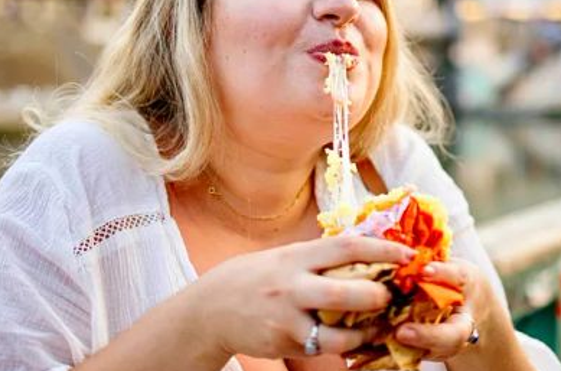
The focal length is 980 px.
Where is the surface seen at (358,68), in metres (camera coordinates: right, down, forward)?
(0.11, -0.16, 1.34)

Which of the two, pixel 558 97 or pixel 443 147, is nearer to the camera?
pixel 443 147

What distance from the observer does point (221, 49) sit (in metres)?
1.33

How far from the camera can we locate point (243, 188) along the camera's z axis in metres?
1.41

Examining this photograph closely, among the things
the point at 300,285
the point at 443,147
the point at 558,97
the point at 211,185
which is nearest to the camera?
the point at 300,285

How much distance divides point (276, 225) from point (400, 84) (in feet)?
1.06

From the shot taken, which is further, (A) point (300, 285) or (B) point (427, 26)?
(B) point (427, 26)

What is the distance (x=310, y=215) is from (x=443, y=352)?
49cm

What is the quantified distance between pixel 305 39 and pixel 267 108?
0.10 m

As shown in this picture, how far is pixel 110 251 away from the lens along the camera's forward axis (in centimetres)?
122

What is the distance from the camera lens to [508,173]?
70.9 ft

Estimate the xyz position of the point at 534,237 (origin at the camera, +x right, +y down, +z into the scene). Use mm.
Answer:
(574, 117, 2202)

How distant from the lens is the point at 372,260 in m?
0.98

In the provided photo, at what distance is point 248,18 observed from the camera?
50.9 inches

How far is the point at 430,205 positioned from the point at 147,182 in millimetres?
390

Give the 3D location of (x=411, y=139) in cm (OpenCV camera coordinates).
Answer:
(22, -8, 166)

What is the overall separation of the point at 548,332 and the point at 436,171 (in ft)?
2.71

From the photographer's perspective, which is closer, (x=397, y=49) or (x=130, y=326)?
(x=130, y=326)

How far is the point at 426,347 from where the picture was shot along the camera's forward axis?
1.04 metres

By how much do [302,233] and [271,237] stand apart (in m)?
0.06

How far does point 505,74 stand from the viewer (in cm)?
4221

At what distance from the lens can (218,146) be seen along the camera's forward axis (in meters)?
1.37

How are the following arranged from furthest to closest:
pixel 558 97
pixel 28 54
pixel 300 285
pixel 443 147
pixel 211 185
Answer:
pixel 558 97 > pixel 28 54 > pixel 443 147 > pixel 211 185 > pixel 300 285
